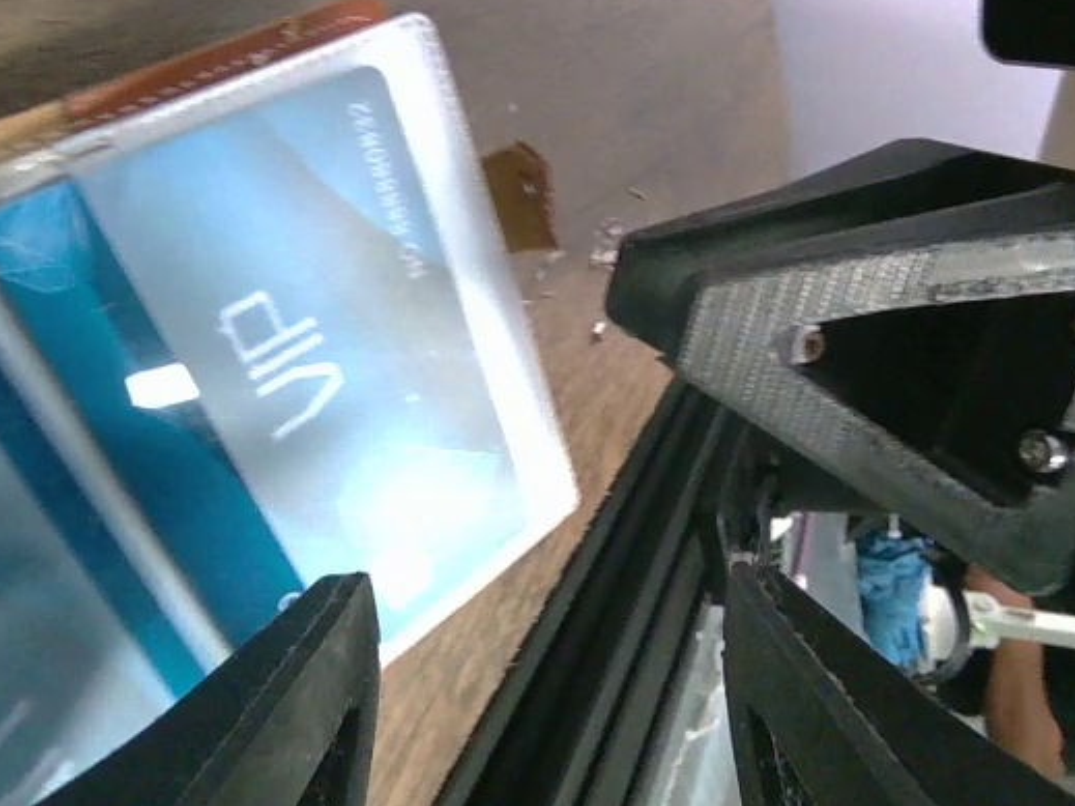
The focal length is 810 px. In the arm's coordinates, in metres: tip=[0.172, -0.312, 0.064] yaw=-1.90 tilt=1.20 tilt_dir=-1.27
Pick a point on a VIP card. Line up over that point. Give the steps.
VIP card: pixel (311, 380)
Spot straight below the gripper: (267, 592)
Offset right in the image: about -0.001 m
Offset up in the image: about 0.029 m
Image right, in the arm's axes = (cos(yaw), sin(yaw)) = (cos(-1.90), sin(-1.90)) = (-0.323, -0.946)
Image up, in the arm's axes = (-sin(yaw), cos(yaw)) = (0.946, -0.323)
Move = offset right * image right + offset up * image up = -0.001 * (-0.323, -0.946) + 0.029 * (0.946, -0.323) = (0.028, -0.008) m
Goal = tip + move = (0.172, -0.312) + (0.028, -0.008) = (0.200, -0.320) m
Length of the move = sqrt(0.028^2 + (-0.008)^2) = 0.029 m
Lined up already (within 0.02 m)? 0.029 >= 0.02, so no
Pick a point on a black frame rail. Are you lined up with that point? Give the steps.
Black frame rail: pixel (643, 608)
Spot straight below the gripper: (267, 592)
Offset right in the image: about 0.181 m
Offset up in the image: about -0.035 m
Image right, in the arm's axes = (cos(yaw), sin(yaw)) = (cos(-1.90), sin(-1.90)) = (-0.323, -0.946)
Image up, in the arm's axes = (-sin(yaw), cos(yaw)) = (0.946, -0.323)
Move = offset right * image right + offset up * image up = 0.181 * (-0.323, -0.946) + (-0.035) * (0.946, -0.323) = (-0.092, -0.160) m
Goal = tip + move = (0.172, -0.312) + (-0.092, -0.160) = (0.080, -0.472) m
Length of the move = sqrt((-0.092)^2 + (-0.160)^2) = 0.185 m
Lined up (within 0.02 m)? 0.185 >= 0.02, so no
